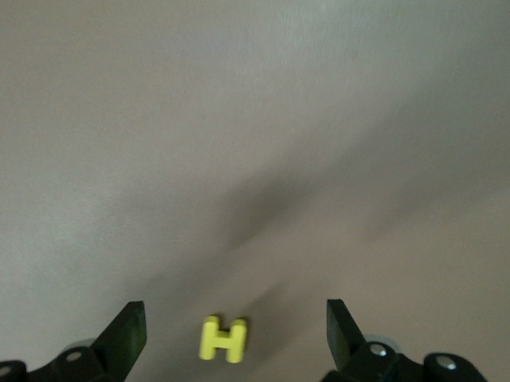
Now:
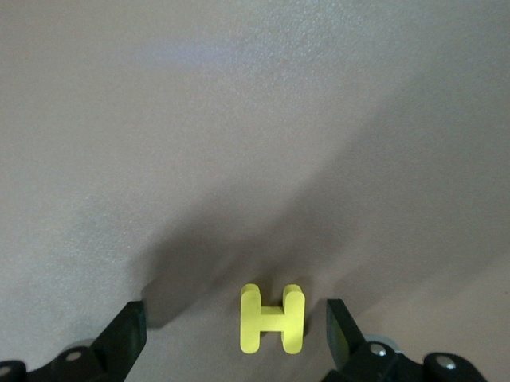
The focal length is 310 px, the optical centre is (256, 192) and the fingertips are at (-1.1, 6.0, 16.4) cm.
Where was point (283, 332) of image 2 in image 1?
[229, 349]
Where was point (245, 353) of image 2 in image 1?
[202, 359]
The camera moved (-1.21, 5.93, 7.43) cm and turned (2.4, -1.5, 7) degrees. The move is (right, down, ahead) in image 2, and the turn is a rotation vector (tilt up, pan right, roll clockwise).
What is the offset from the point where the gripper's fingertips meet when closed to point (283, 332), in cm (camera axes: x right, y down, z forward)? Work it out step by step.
Match in image 1: (229, 349)
Lens distortion: small
Without the rotation = (229, 349) rotated by (-2.4, 1.5, -7) degrees = (257, 367)
Parallax in y = 367 - 332 = 35 px
Pixels from centre = 367 - 192 = 175 px
Depth = (focal length × move down - pixels from centre × move ahead) / parallax = (310 × 5.93 - 175 × 7.43) / 35 = (1838.3 - 1300.25) / 35 = 538.05 / 35 = 15.4 cm
Right of the camera = (x - centre x) × depth / focal length = (283 - 256) × 15.4 / 310 = 1.3 cm
Down from the camera = (y - centre y) × depth / focal length = (332 - 192) × 15.4 / 310 = 7.0 cm
Offset = (right, down, depth) - fingertips = (1.3, 7.0, 15.4) - (-1.1, 6.0, 16.4) = (2.4, 1.0, -1.0) cm
Between the fingers? maybe
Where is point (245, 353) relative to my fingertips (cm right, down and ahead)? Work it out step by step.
Match in image 1: (202, 359)
Lens distortion: small
Without the rotation = (202, 359) rotated by (-2.4, 1.5, -7) degrees = (231, 381)
Parallax in y = 381 - 353 = 28 px
Pixels from centre = 381 - 192 = 189 px
Depth = (focal length × move down - pixels from centre × move ahead) / parallax = (310 × 5.93 - 189 × 7.43) / 28 = (1838.3 - 1404.27) / 28 = 434.03 / 28 = 15.5 cm
Right of the camera ≈ -0.6 cm
Down from the camera ≈ 8.2 cm
Offset = (right, down, depth) - fingertips = (-0.6, 8.2, 15.5) - (-1.1, 6.0, 16.4) = (0.5, 2.2, -0.9) cm
Between the fingers? no
